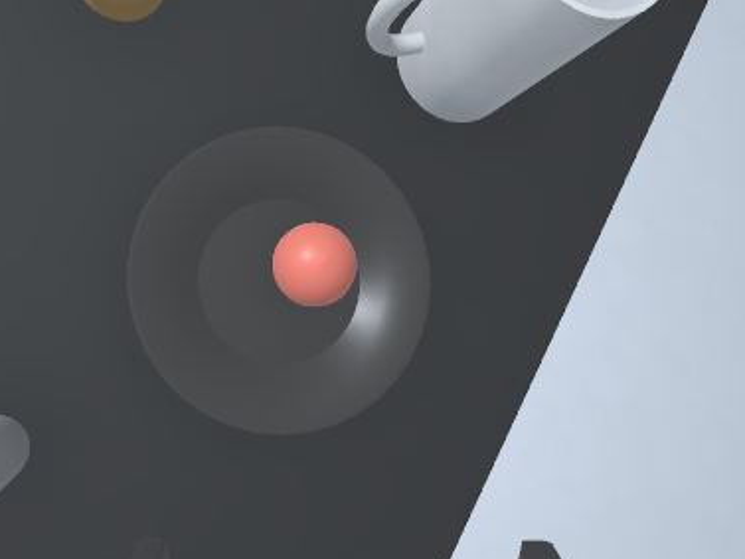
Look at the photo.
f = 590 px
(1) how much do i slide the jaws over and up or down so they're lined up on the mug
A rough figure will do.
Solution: right: 75 mm / up: 103 mm
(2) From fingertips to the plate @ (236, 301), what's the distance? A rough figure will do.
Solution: approximately 186 mm
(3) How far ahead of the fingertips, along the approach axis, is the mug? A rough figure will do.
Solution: approximately 174 mm
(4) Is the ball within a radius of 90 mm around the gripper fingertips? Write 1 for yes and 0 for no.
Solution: 0
